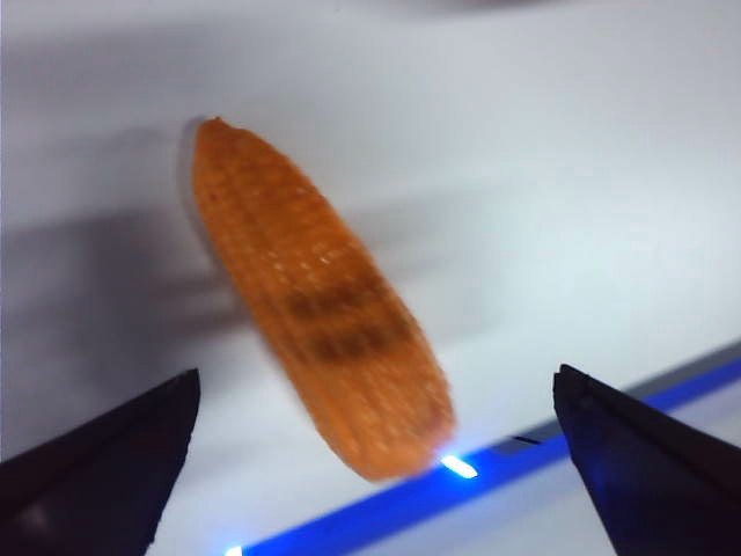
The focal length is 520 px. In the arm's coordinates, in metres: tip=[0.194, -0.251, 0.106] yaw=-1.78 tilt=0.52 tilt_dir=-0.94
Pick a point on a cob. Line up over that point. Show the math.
Cob: at (318, 330)
Going straight down, the gripper lands at: (346, 369)
Gap right in the picture ≈ -0.008 m
Gap up in the picture ≈ 0.012 m
Picture right, in the arm's axes = (cos(yaw), sin(yaw)) = (cos(-1.78), sin(-1.78)) = (-0.208, -0.978)
Picture up, in the arm's axes = (-sin(yaw), cos(yaw)) = (0.978, -0.208)
Move = gap right * picture right + gap up * picture up = -0.008 * (-0.208, -0.978) + 0.012 * (0.978, -0.208) = (0.013, 0.005) m
New position = tip + move = (0.194, -0.251) + (0.013, 0.005) = (0.207, -0.246) m
Distance to move = sqrt(0.013^2 + 0.005^2) = 0.014 m
Already lined up (within 0.02 m)? 0.014 < 0.02, so yes
